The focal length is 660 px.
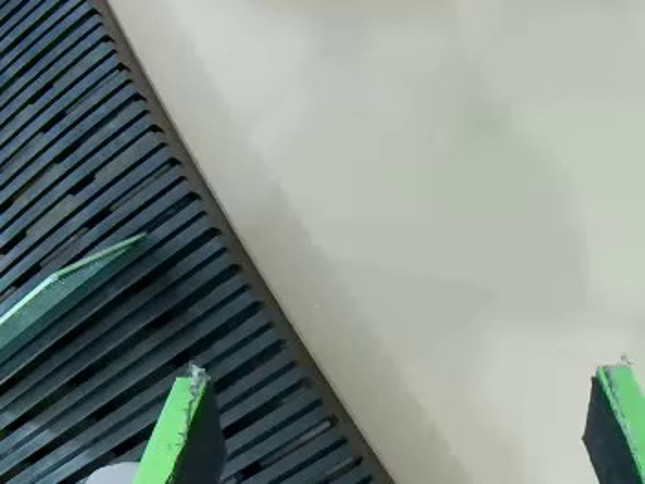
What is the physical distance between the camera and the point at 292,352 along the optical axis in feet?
0.772

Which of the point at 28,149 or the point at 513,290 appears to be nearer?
the point at 513,290

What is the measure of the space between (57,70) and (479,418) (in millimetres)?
222

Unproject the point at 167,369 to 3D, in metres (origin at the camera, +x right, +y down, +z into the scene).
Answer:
(-0.059, 0.048, 0.243)

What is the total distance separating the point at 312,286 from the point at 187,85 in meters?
0.100

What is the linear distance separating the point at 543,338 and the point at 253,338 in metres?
0.106

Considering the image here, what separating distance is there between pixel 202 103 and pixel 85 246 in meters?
0.076

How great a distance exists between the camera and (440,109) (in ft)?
0.816

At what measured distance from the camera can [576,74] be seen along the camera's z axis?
0.238 metres

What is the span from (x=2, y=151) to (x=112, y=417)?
0.400ft

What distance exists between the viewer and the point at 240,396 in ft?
0.773

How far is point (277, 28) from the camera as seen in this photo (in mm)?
266

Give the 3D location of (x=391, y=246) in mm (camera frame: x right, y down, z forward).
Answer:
(26, 2, 249)

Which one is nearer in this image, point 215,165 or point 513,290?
point 513,290

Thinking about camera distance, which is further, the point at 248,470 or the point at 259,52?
the point at 259,52

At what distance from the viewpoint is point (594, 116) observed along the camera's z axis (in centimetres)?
23.5

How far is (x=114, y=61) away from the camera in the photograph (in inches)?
10.24

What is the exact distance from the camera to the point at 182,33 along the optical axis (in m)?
0.276

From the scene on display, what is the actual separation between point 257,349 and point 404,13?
14.2 cm

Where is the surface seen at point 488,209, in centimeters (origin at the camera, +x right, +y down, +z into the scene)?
(6.2, -1.2, 24.2)

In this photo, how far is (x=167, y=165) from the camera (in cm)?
25.6
